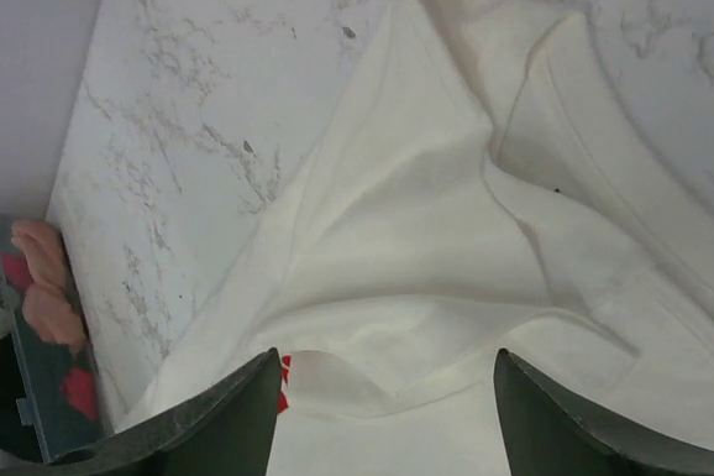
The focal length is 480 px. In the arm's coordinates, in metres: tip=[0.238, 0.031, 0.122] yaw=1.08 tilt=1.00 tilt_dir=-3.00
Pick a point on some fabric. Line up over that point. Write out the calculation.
Fabric: at (408, 257)
Where the gripper would land: (543, 317)
Error right in the picture ≈ -0.084 m
Error up in the picture ≈ 0.026 m
Picture right, in the arm's axes = (cos(yaw), sin(yaw)) = (cos(1.08), sin(1.08)) = (0.471, 0.882)
Picture up, in the arm's axes = (-sin(yaw), cos(yaw)) = (-0.882, 0.471)
Move = error right × picture right + error up × picture up = -0.084 × (0.471, 0.882) + 0.026 × (-0.882, 0.471) = (-0.062, -0.062) m
Target = tip + move = (0.238, 0.031) + (-0.062, -0.062) = (0.176, -0.031) m
Distance to move = √((-0.062)² + (-0.062)²) = 0.088 m
Lined up before moving (within 0.02 m)? 0.088 ≥ 0.02, so no
